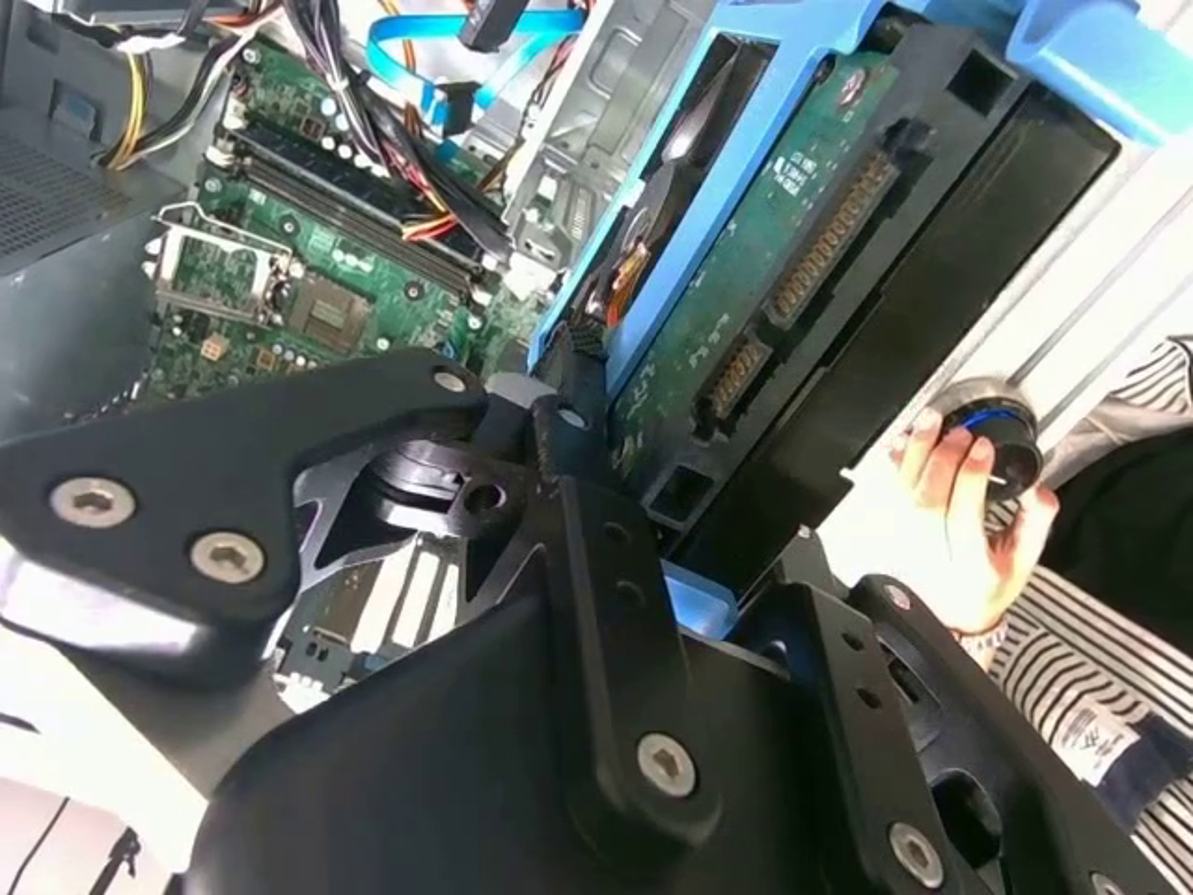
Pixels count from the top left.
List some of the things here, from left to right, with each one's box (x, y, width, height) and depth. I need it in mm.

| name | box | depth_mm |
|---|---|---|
| green motherboard | [145, 43, 397, 358] | 425 |
| green motherboard | [611, 52, 286, 440] | 112 |

